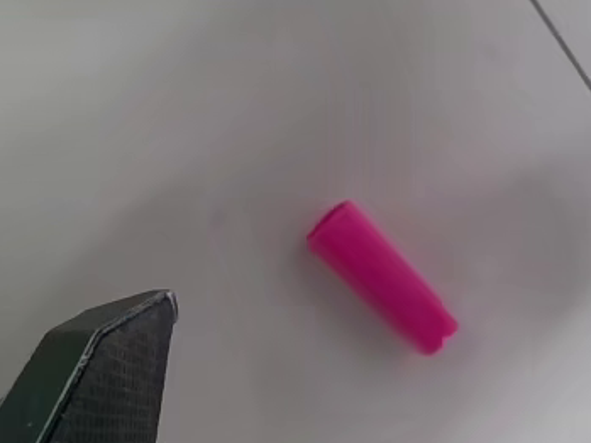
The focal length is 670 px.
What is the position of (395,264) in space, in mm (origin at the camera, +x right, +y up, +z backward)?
(20, -9, -132)

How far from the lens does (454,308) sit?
0.14 meters

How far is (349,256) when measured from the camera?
5.13 inches

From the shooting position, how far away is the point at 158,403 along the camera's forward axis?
0.09m

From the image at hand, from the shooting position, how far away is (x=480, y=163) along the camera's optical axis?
0.499 feet

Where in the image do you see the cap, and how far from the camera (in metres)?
(383,276), 0.131 metres

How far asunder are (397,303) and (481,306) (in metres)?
0.03

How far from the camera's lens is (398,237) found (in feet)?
0.47

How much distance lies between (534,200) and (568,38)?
0.141 feet

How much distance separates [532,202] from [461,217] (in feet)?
0.06

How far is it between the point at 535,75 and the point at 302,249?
0.07 m

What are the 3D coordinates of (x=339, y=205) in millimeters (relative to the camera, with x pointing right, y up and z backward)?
(9, 3, -136)

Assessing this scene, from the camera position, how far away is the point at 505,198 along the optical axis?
0.15 m

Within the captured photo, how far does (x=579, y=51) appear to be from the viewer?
0.17m

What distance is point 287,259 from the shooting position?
0.447 ft
